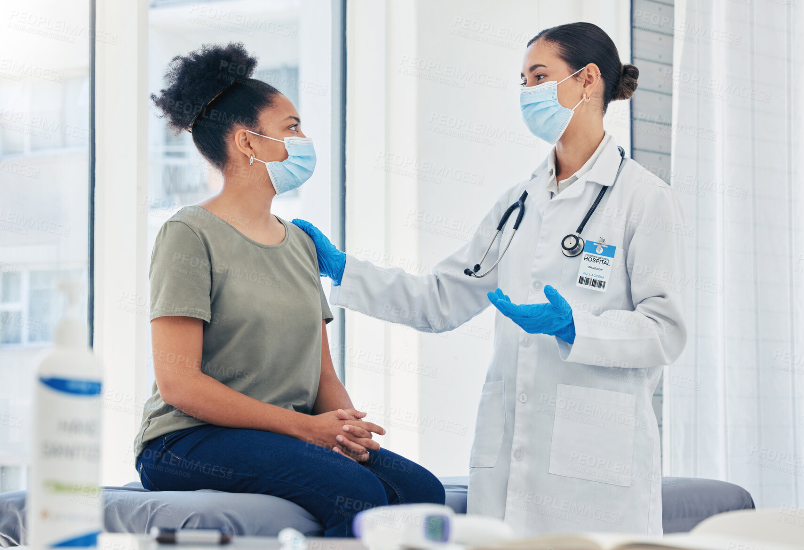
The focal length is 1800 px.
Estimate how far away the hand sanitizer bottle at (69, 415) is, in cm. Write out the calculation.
Opposite edges: (65, 282), (64, 548)
Actual span ≈ 26.9 cm
Span in pixels = sqrt((65 - 64)^2 + (548 - 282)^2) = 266 px
Distance = focal length * actual span / span in pixels = 1800 * 26.9 / 266 = 182.0 cm
